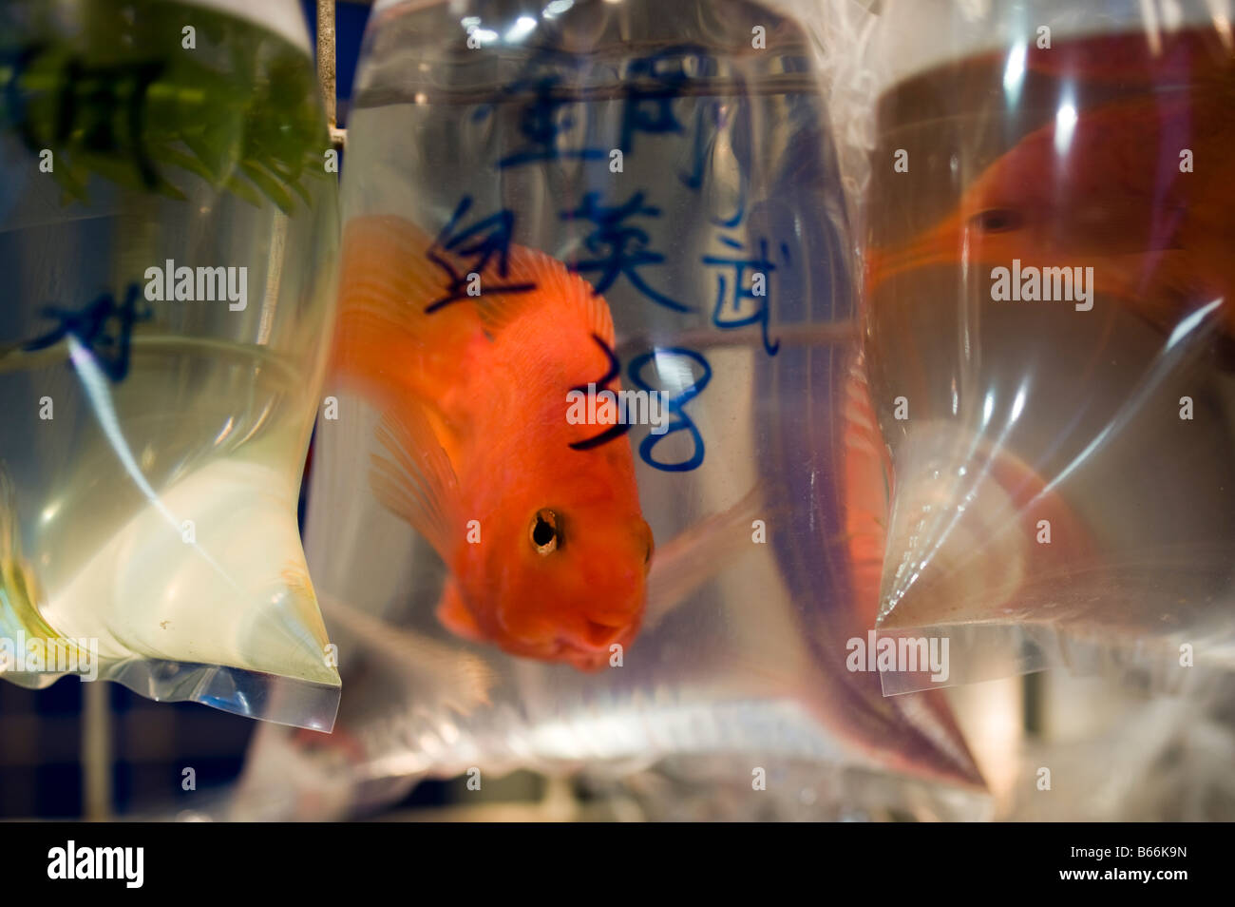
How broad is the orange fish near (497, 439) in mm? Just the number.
59
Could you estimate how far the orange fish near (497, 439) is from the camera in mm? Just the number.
391
